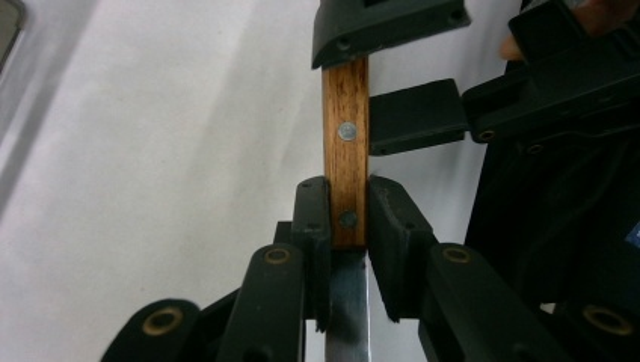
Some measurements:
What is the distance between the camera and the point at (298, 65)? [cm] Leave out the unit.
17.2
Would you say the point at (571, 193) is behind the point at (341, 178), depth-wise, from the camera's view?
Yes
Roughly how far is the point at (621, 233) from the point at (341, 178) in the actual scene? [cm] Leave out the unit.
21.1
From this vantage point, how far off is the point at (621, 233)? [cm] Leave out the unit.
19.8
